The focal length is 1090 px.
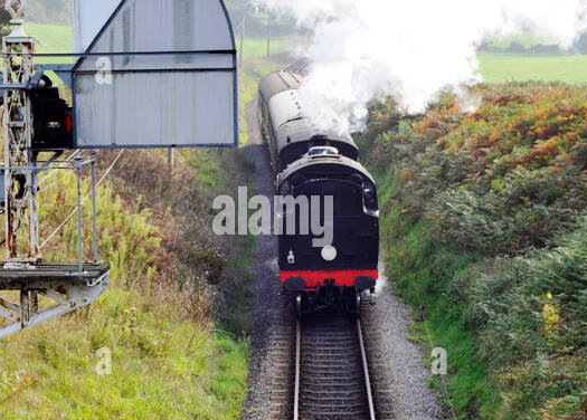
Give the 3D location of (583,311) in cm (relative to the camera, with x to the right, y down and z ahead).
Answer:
(607, 213, 2297)

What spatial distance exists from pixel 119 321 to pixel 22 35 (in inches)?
529

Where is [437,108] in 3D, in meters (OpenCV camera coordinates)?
(6.34, -4.43, 48.63)

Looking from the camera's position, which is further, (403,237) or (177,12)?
(403,237)

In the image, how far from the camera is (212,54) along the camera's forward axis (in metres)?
12.2

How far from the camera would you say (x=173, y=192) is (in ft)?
123

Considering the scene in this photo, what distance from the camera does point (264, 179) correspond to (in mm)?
45717

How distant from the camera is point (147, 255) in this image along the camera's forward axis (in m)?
28.5

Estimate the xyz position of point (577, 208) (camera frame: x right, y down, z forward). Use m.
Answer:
(7.88, -0.03, 30.58)

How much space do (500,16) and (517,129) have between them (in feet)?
33.9

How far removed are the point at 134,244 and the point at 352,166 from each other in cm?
611

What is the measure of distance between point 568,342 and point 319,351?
671 cm

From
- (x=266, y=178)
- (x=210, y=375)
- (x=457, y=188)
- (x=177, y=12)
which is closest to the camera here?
(x=177, y=12)

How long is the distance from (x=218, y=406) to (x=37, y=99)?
41.1 ft

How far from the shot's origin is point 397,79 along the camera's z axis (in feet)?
162

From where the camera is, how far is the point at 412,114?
165ft

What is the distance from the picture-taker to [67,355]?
72.3 ft

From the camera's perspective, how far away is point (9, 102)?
453 inches

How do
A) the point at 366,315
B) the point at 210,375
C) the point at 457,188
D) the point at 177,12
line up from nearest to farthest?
the point at 177,12 < the point at 210,375 < the point at 366,315 < the point at 457,188

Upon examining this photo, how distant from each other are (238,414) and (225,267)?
10.2m

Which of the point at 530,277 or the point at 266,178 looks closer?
the point at 530,277

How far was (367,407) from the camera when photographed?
2298 centimetres

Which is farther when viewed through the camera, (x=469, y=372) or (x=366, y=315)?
(x=366, y=315)
